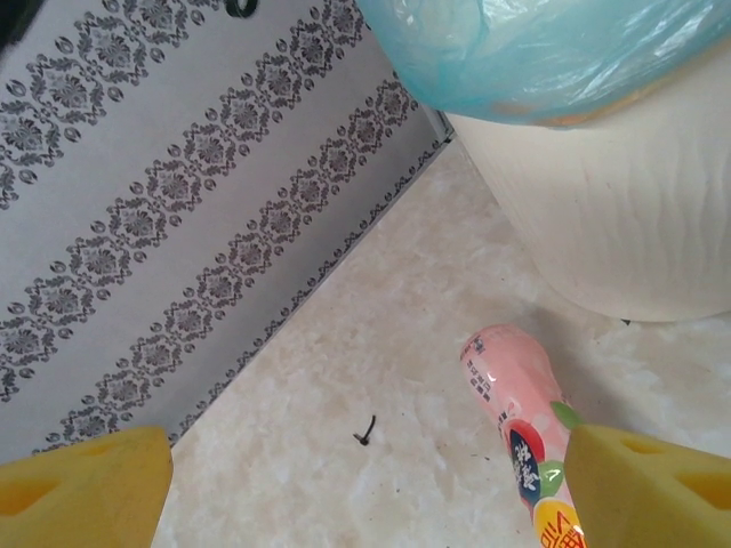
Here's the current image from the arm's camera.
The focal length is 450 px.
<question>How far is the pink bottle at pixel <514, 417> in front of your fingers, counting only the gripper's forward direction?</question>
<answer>6.6 in.</answer>
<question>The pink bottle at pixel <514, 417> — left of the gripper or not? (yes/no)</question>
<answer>No.</answer>
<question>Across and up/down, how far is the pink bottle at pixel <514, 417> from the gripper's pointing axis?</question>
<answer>4.0 in to the right, 5.8 in down.</answer>
